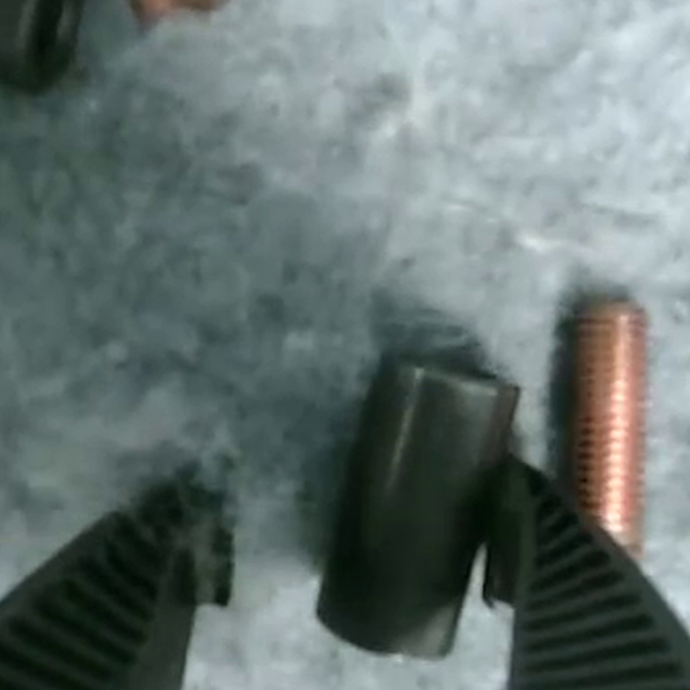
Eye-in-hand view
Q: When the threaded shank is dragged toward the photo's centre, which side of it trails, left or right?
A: right
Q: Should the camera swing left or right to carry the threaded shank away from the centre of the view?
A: left
